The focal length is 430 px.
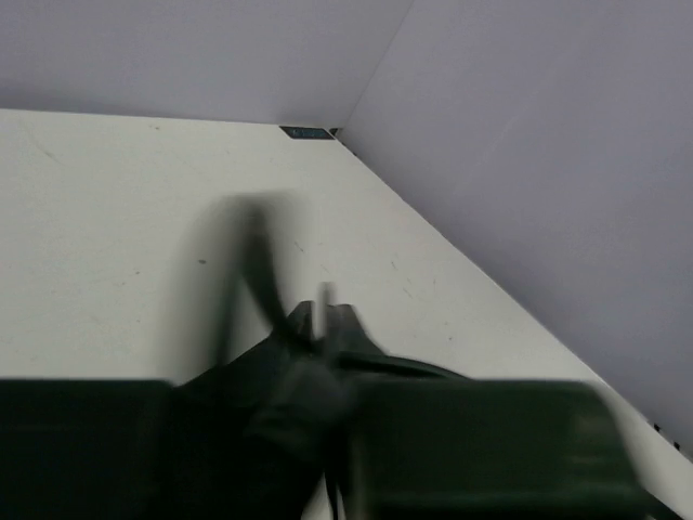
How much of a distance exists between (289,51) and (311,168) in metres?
0.157

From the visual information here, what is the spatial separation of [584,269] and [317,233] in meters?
0.396

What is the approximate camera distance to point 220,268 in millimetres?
368

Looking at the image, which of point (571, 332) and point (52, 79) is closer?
point (52, 79)

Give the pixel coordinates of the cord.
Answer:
[331, 489]

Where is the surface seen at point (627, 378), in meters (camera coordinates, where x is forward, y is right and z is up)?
(0.599, 0.412, -0.163)

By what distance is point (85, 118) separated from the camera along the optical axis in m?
0.423

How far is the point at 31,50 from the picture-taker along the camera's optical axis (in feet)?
1.207

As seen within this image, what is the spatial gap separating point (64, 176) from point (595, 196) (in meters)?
0.624

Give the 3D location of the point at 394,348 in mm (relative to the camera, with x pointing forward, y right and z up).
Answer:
(99, 13, -20)

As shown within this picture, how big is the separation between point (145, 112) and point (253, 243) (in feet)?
0.720

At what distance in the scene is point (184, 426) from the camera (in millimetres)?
64

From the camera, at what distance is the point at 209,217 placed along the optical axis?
410 millimetres

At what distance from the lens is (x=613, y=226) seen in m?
0.572

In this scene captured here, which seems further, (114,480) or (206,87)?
(206,87)

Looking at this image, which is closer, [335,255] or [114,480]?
[114,480]

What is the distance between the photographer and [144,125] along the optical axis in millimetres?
468

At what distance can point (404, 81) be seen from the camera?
0.699m
